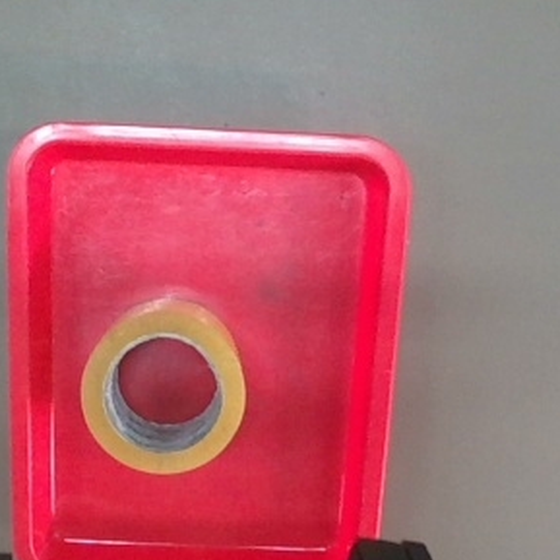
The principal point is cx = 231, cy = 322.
1. position of the tape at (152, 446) wrt camera, x right, y down, z forward, units centimetres?
(-5.5, 8.5, 51.5)
